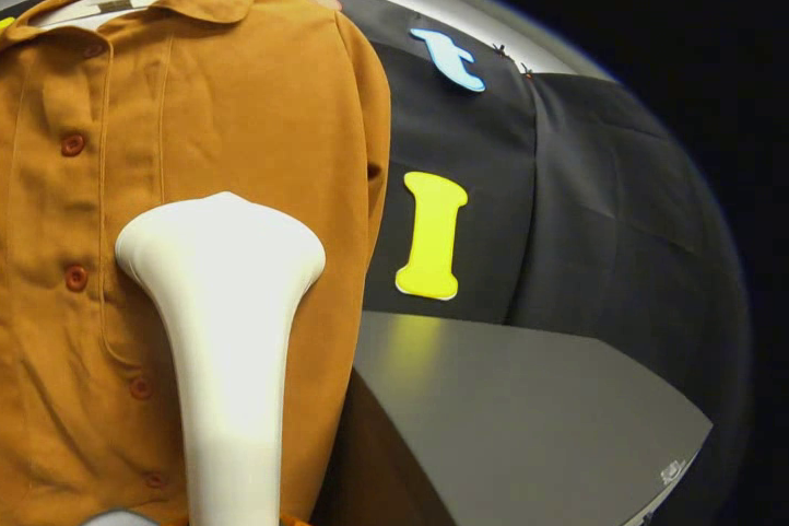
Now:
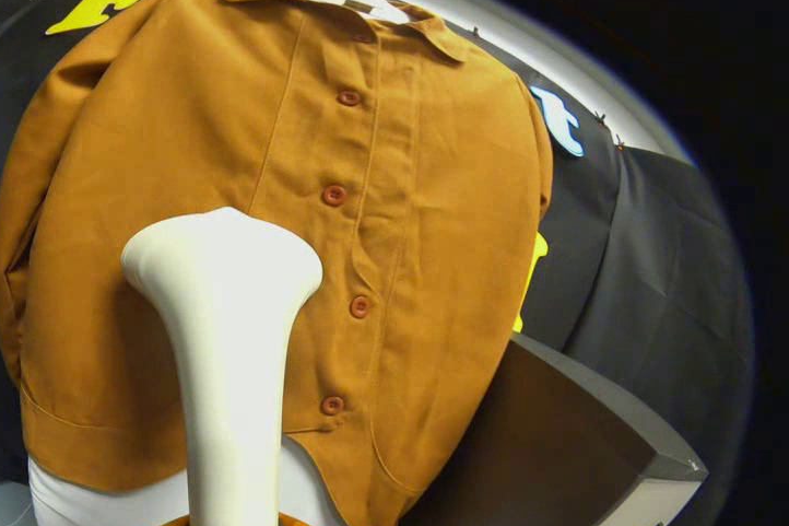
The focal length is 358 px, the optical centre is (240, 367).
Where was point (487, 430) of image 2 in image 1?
[342, 478]
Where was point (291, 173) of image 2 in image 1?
[31, 268]
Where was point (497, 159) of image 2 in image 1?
[290, 139]
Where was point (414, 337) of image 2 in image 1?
hidden
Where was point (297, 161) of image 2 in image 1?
[34, 251]
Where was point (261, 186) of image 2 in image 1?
[12, 289]
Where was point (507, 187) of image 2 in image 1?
[310, 175]
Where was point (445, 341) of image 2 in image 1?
hidden
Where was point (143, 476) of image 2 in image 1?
out of view
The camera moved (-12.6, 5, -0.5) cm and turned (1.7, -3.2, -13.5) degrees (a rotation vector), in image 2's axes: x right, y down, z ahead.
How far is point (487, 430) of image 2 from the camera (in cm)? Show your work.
Same point in image 1: (342, 478)
Lens distortion: too large to triangulate
Depth by eye ≈ 21.4 cm
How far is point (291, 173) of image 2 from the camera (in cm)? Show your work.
Same point in image 1: (31, 268)
Lens distortion: too large to triangulate
Depth by eye ≈ 19.1 cm
